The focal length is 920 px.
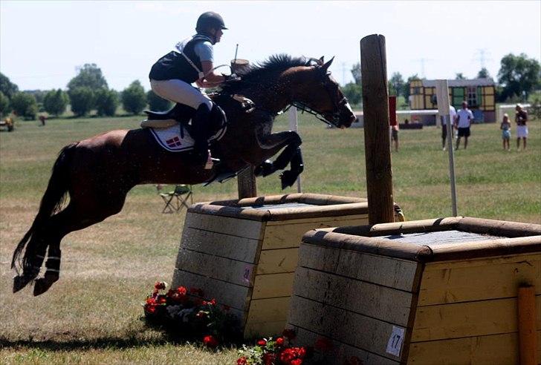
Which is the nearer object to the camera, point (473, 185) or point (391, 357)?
point (391, 357)

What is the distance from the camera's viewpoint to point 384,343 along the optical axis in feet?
14.5

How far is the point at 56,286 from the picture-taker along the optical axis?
977 cm

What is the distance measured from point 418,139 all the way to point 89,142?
3402 cm

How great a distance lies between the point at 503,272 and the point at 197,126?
3460 mm

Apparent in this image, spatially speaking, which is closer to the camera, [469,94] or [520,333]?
[520,333]

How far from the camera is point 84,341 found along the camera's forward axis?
6.82 meters

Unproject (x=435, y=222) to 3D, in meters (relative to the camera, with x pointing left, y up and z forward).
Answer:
(-1.01, -0.24, 5.64)

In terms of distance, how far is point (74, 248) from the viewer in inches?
512

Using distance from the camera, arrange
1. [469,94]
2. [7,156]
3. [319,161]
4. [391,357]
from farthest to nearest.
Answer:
[469,94]
[7,156]
[319,161]
[391,357]

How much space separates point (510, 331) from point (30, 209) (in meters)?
15.3

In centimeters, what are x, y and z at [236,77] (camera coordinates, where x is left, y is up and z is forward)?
(30, 92, 799)

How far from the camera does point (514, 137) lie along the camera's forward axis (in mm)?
37000

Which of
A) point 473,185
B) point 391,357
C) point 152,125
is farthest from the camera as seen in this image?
point 473,185

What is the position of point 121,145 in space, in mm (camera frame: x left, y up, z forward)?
(1171, 289, 7199)

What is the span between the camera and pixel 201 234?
7543 millimetres

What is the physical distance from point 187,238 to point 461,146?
84.7 feet

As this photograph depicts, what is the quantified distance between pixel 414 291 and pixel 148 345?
2828 millimetres

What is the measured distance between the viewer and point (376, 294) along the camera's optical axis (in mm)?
4578

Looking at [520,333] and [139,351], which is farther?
[139,351]

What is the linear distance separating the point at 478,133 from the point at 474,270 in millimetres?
40222

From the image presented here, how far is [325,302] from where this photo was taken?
16.6 feet

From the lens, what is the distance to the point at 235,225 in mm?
6980
